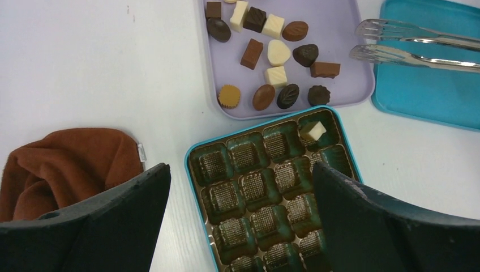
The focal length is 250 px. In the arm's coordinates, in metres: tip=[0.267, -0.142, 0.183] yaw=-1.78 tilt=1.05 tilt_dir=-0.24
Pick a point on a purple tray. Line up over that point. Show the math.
Purple tray: pixel (330, 16)
Spot straight below the gripper: (235, 173)
Gap right in the picture ≈ 0.139 m
Gap up in the picture ≈ 0.224 m
Picture right, in the arm's axes = (cos(yaw), sin(yaw)) = (cos(-1.78), sin(-1.78)) = (-0.208, -0.978)
Picture up, in the arm's axes = (-sin(yaw), cos(yaw)) = (0.978, -0.208)
Move = gap right × picture right + gap up × picture up = 0.139 × (-0.208, -0.978) + 0.224 × (0.978, -0.208) = (0.190, -0.183) m
Target = tip + move = (0.267, -0.142) + (0.190, -0.183) = (0.457, -0.325) m
Distance to move = √(0.190² + (-0.183)²) = 0.264 m
Lined up to begin with (within 0.02 m)? 0.264 ≥ 0.02, so no
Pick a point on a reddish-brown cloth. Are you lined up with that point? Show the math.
Reddish-brown cloth: pixel (71, 165)
Spot straight below the gripper: (235, 173)
Gap right in the picture ≈ -0.190 m
Gap up in the picture ≈ 0.009 m
Picture right, in the arm's axes = (cos(yaw), sin(yaw)) = (cos(-1.78), sin(-1.78)) = (-0.208, -0.978)
Picture up, in the arm's axes = (-sin(yaw), cos(yaw)) = (0.978, -0.208)
Move = gap right × picture right + gap up × picture up = -0.190 × (-0.208, -0.978) + 0.009 × (0.978, -0.208) = (0.048, 0.184) m
Target = tip + move = (0.267, -0.142) + (0.048, 0.184) = (0.315, 0.042) m
Distance to move = √(0.048² + 0.184²) = 0.190 m
Lined up (within 0.02 m)? 0.190 ≥ 0.02, so no
